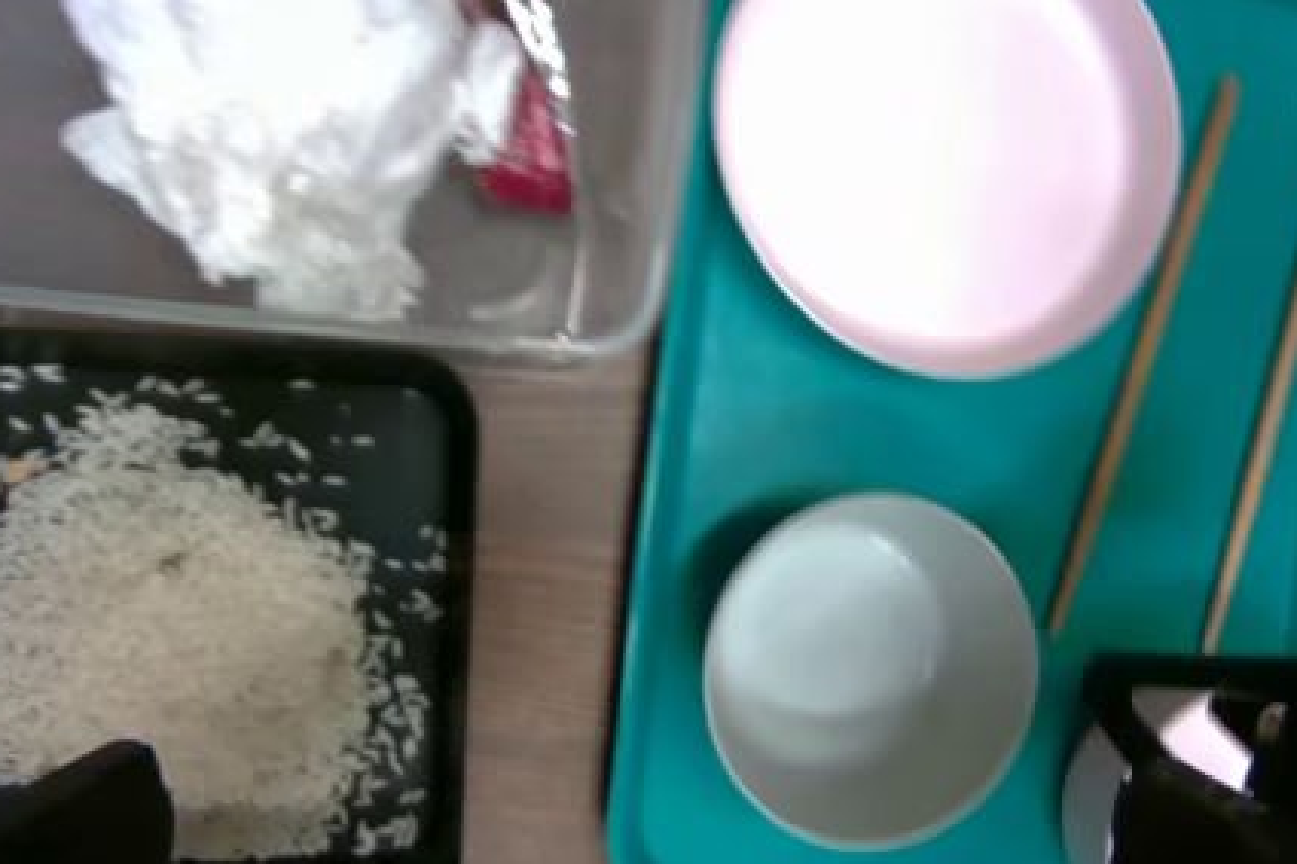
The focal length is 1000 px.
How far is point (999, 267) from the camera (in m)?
0.390
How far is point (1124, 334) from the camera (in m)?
0.405
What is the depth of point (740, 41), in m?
0.355
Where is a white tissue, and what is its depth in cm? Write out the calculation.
Location: (300, 68)
Edge pixels: (111, 106), (511, 106)
Apparent span = 511 - 111 = 400 px
Actual span ~ 12.4 cm
Depth = focal length * actual span / apparent span = 1000 * 12.4 / 400 = 31.0 cm
